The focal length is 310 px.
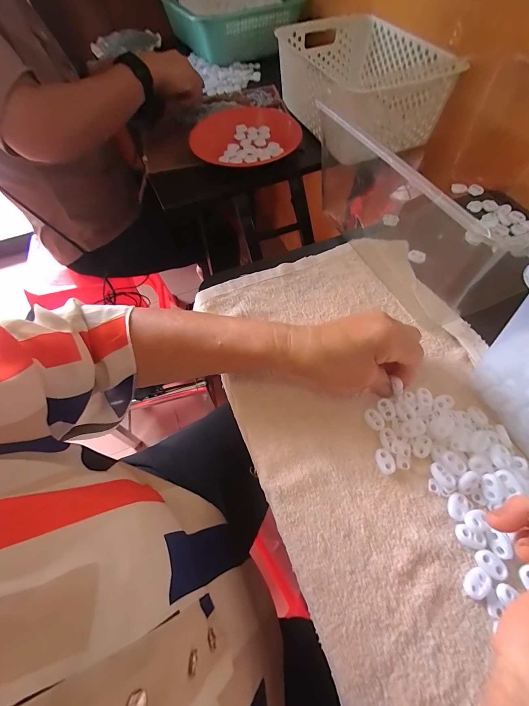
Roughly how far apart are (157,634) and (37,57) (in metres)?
0.820

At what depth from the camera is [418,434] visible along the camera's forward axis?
0.290 meters

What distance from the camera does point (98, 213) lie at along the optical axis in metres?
0.687

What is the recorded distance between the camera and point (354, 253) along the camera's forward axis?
42.6 centimetres

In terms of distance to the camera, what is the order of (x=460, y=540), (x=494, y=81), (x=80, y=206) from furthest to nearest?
(x=80, y=206) > (x=494, y=81) > (x=460, y=540)

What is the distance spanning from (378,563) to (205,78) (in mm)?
1011

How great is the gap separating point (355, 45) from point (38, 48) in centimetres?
58.1

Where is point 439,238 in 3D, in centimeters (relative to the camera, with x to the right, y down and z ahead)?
(24.5, -16.0, 43.8)

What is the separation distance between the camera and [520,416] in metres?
0.271

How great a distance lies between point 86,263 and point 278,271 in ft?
1.860

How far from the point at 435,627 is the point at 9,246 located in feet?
6.293

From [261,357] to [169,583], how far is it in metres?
0.178

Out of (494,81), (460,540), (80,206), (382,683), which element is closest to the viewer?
(382,683)

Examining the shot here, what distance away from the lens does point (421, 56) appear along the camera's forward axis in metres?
0.540

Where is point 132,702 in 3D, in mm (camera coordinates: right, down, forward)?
(-68, 180, 162)

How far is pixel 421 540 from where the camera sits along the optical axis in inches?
9.98

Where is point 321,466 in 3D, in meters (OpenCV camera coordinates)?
(0.052, 0.104, 0.287)

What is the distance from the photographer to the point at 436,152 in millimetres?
540

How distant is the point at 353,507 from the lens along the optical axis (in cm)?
27.0

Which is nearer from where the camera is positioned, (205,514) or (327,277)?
(205,514)

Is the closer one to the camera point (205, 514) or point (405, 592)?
point (405, 592)

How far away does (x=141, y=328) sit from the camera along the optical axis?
293 millimetres

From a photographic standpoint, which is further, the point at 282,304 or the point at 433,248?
the point at 433,248
